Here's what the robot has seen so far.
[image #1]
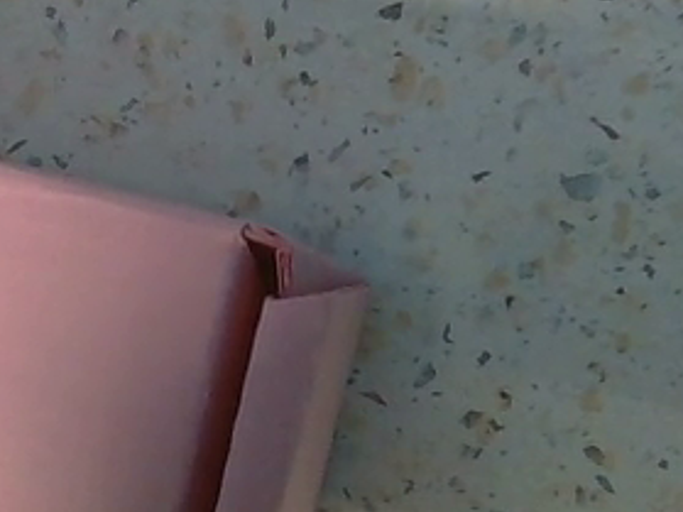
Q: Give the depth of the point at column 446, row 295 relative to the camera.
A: 124 millimetres.
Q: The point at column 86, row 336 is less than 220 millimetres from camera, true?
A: Yep.
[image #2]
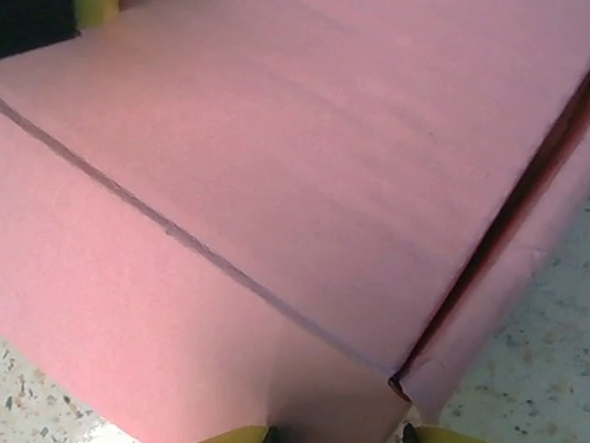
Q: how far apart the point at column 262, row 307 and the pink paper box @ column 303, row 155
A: 26 millimetres.
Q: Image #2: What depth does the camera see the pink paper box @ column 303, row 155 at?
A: 92 millimetres.
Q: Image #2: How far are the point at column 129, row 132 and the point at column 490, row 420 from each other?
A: 91 millimetres.
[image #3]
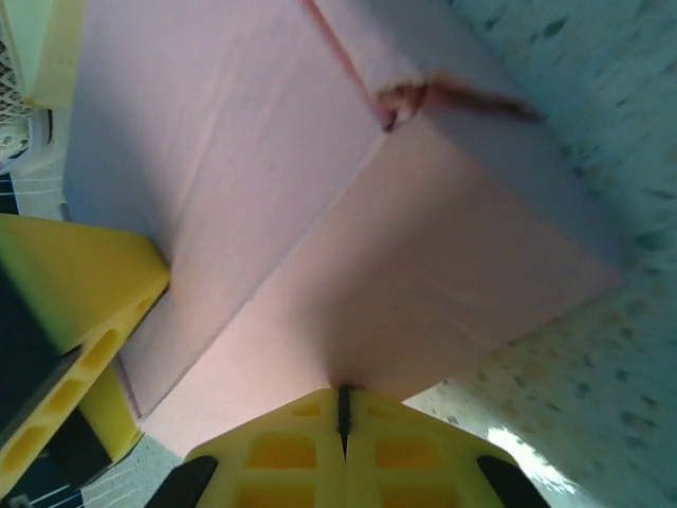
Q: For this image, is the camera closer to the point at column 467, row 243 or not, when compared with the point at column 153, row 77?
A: Yep.
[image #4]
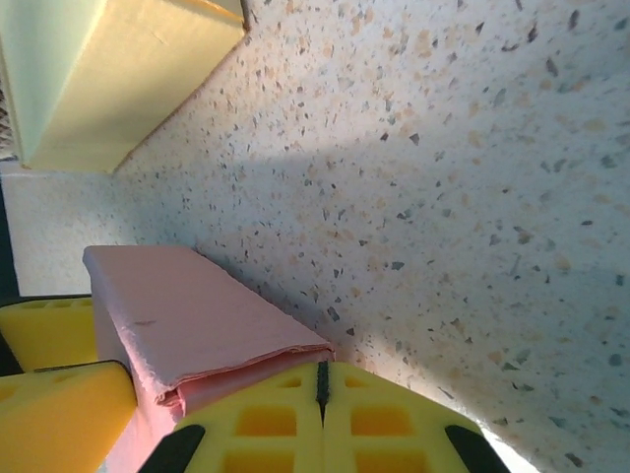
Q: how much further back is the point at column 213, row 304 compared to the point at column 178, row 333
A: 20 millimetres.
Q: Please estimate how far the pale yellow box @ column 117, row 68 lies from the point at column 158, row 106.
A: 31 millimetres.
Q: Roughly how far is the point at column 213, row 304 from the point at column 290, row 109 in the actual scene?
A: 62 millimetres.
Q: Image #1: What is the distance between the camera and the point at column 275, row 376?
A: 93 millimetres.
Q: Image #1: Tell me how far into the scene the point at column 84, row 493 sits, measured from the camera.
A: 92 millimetres.
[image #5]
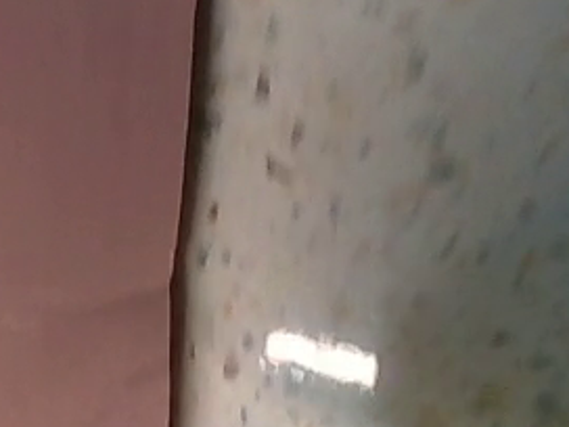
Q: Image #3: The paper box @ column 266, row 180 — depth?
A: 72 millimetres.
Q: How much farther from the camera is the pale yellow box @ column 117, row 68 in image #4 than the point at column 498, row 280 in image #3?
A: 61 millimetres.
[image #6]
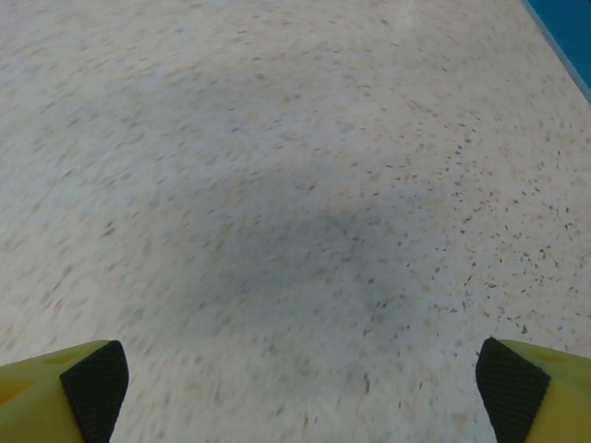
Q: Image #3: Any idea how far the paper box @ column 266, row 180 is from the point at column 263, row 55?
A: 20 millimetres.
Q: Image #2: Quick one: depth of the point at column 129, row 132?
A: 101 millimetres.
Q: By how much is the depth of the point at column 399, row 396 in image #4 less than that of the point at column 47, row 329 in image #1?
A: 23 millimetres.
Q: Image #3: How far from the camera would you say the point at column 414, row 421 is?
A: 73 millimetres.
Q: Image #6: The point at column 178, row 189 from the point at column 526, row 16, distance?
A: 284 millimetres.
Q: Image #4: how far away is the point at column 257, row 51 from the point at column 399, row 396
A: 110 millimetres.
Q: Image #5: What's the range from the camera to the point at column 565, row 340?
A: 89 millimetres.
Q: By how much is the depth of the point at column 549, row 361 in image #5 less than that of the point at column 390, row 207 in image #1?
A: 36 millimetres.
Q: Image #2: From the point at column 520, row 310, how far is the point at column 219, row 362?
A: 63 millimetres.
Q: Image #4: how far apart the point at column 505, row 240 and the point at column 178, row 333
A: 76 millimetres.
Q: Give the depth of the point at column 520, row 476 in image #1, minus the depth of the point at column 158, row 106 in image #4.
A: -36 millimetres.
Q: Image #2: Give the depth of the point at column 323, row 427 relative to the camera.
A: 92 millimetres.
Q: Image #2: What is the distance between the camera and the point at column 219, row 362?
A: 98 millimetres.
